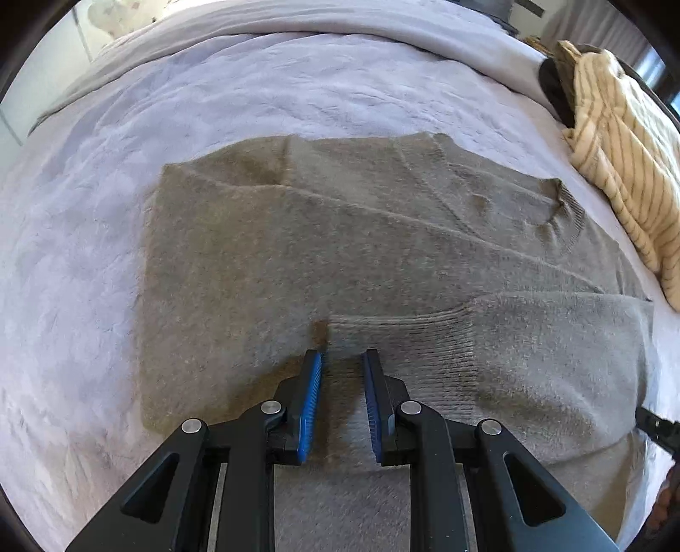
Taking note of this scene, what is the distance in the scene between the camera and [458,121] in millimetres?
184

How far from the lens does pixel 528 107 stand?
0.232 metres

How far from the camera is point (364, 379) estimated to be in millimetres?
106

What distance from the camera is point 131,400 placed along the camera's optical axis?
0.332 feet

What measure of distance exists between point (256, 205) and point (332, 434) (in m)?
0.122

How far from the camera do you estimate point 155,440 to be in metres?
0.096

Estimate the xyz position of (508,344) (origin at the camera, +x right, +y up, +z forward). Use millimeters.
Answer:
(94, -31, 122)

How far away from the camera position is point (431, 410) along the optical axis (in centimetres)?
7.4

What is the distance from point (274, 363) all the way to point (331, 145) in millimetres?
137

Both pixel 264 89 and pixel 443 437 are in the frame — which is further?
pixel 264 89

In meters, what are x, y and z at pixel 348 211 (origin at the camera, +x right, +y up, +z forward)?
(0.005, 0.041, 0.136)

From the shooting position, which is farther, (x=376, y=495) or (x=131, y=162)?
(x=131, y=162)

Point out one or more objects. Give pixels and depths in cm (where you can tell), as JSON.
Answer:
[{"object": "grey-brown knit sweater", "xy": [298, 238], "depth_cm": 13.0}, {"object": "lavender blanket", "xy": [85, 255]}]

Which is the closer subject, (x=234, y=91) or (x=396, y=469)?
(x=396, y=469)

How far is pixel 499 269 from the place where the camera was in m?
0.136

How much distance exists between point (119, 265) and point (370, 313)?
0.510 feet

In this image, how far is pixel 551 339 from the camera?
0.406ft

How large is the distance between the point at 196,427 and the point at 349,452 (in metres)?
0.072
